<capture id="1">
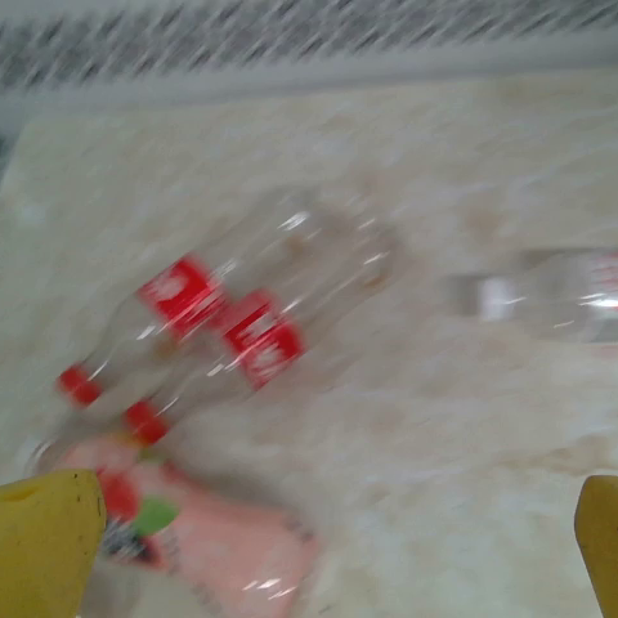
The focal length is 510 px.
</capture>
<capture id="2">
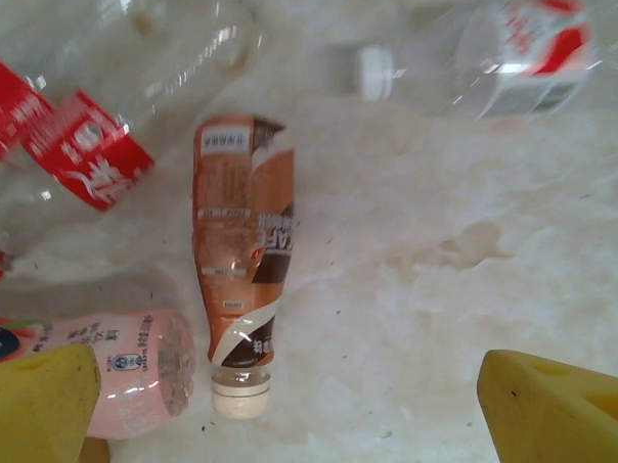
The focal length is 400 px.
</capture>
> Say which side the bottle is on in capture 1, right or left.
right
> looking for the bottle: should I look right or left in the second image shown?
right
